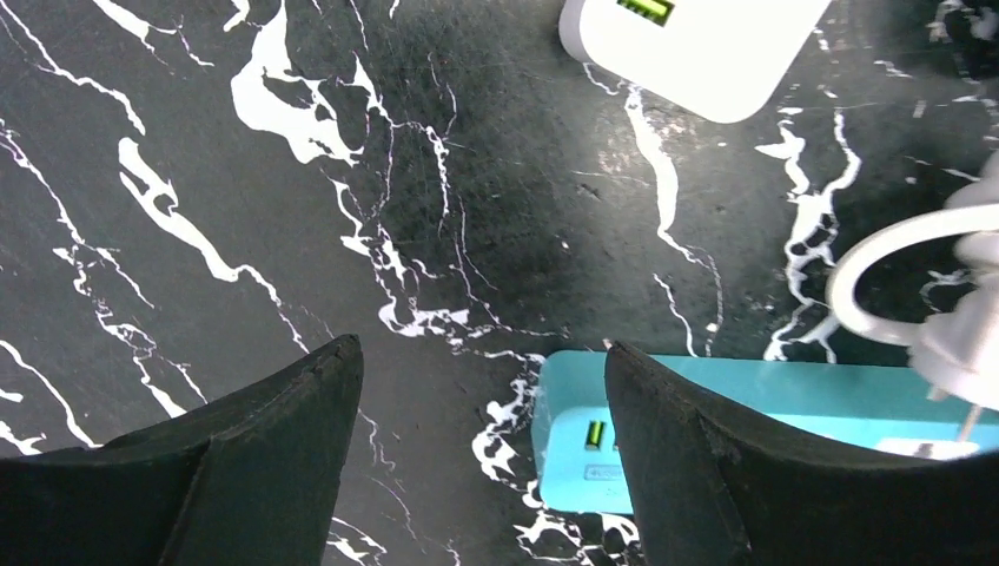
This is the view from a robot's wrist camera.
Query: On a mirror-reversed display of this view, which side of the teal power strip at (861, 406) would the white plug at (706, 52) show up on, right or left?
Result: right
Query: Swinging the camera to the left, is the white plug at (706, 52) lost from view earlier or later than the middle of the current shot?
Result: earlier
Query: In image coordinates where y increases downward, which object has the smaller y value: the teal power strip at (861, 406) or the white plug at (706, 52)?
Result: the white plug
